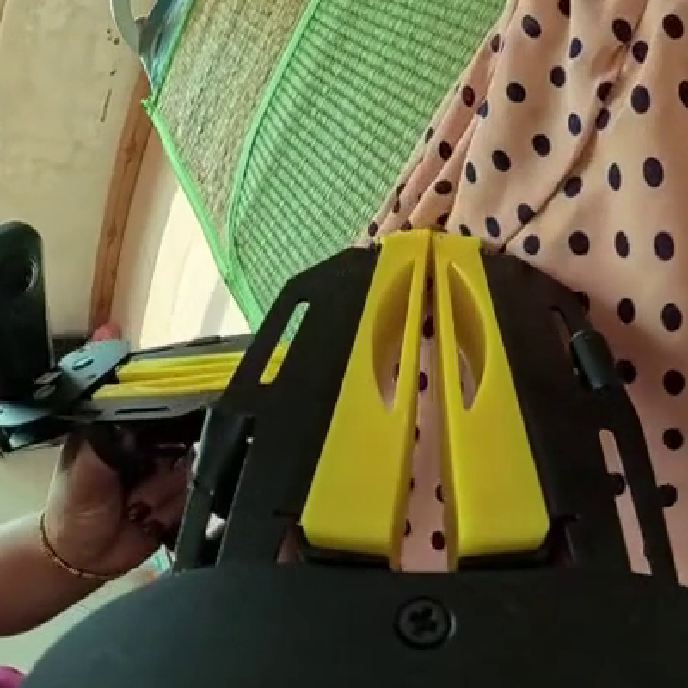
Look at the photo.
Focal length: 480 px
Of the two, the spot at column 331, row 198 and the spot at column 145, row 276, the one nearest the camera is the spot at column 331, row 198.
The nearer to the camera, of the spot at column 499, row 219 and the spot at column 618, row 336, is the spot at column 618, row 336.
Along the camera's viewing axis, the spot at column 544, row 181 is 13.7 cm out.
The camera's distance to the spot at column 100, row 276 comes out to 307.7 cm.
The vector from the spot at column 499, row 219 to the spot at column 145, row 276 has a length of 267.1 cm.
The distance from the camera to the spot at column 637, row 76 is 10.4 cm.
